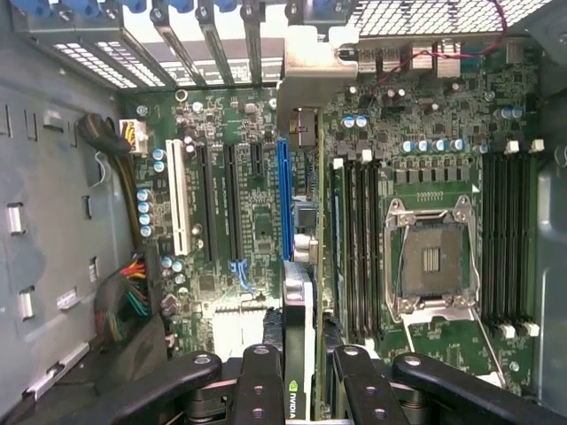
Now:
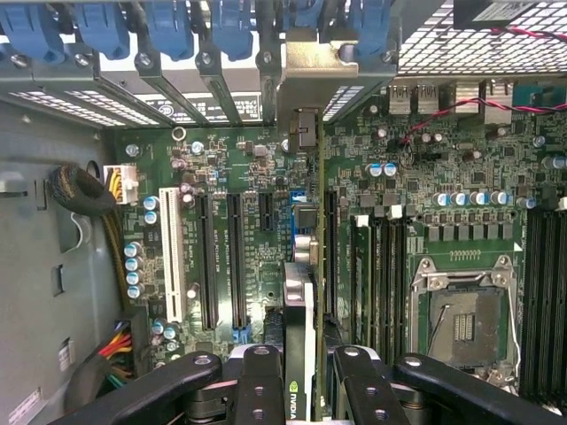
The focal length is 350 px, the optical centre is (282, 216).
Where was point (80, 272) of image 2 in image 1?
[102, 206]
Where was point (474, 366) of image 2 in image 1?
[441, 293]
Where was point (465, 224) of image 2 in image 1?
[429, 169]
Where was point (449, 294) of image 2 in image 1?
[417, 230]
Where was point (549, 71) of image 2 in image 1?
[488, 30]
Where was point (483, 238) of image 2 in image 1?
[444, 181]
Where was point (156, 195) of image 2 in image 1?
[163, 148]
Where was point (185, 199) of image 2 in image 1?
[188, 150]
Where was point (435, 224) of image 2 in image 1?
[402, 169]
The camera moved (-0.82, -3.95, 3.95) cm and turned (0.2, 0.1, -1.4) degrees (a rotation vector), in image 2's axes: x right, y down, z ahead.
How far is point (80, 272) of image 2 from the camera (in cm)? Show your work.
Match in image 1: (102, 206)
Lens distortion: small
Without the rotation = (102, 206) rotated by (-0.2, -0.1, 1.4) degrees = (102, 203)
Parallax in y = 203 − 272 = -69 px
Pixels from centre = 203 − 216 = -13 px
Depth = (focal length × move down − pixels from centre × move ahead) ÷ parallax = (350 × (-3.95) − (-13) × 3.95) ÷ (-69) = (-1382.5 − (-51.35)) ÷ (-69) = -1331.15 ÷ (-69) = 19.3 cm
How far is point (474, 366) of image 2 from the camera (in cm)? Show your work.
Match in image 1: (441, 293)
Lens distortion: small
Without the rotation = (441, 293) rotated by (-0.2, -0.1, 1.4) degrees = (438, 298)
Parallax in y = 298 − 366 = -68 px
Pixels from centre = 298 − 216 = 82 px
Depth = (focal length × move down − pixels from centre × move ahead) ÷ parallax = (350 × (-3.95) − 82 × 3.95) ÷ (-68) = (-1382.5 − 323.9) ÷ (-68) = -1706.4 ÷ (-68) = 25.1 cm
